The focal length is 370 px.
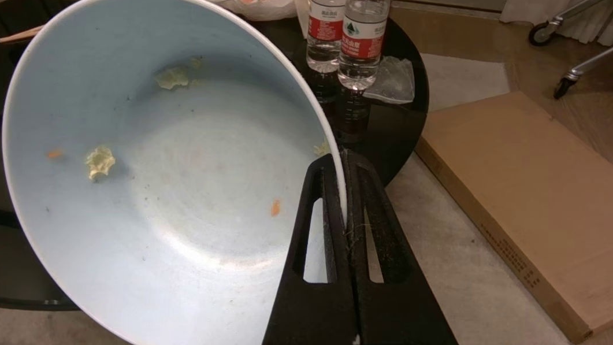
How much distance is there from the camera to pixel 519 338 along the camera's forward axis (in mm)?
795

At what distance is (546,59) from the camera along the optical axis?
5.076 ft

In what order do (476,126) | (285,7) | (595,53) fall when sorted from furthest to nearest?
1. (595,53)
2. (476,126)
3. (285,7)

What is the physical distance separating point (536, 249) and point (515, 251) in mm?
44

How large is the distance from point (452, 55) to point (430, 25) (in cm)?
26.7

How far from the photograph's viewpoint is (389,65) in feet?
2.150

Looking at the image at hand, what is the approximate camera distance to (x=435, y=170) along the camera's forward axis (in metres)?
1.086

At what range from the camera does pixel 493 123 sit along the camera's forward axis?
3.770ft

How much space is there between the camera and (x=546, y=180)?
99.5cm

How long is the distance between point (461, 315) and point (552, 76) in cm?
112.8

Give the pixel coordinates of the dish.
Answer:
(169, 173)

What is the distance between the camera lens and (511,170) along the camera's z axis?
3.348 feet

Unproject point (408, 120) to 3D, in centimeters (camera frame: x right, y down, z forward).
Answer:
(15.9, -8.1, 58.7)

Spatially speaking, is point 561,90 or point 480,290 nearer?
point 480,290

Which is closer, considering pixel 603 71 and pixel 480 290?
pixel 480 290

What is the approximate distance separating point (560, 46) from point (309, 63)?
149.8 cm

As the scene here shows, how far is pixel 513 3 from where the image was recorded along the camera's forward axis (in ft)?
5.530

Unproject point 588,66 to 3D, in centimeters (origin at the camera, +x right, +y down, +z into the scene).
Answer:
(93.1, -35.1, 123.0)
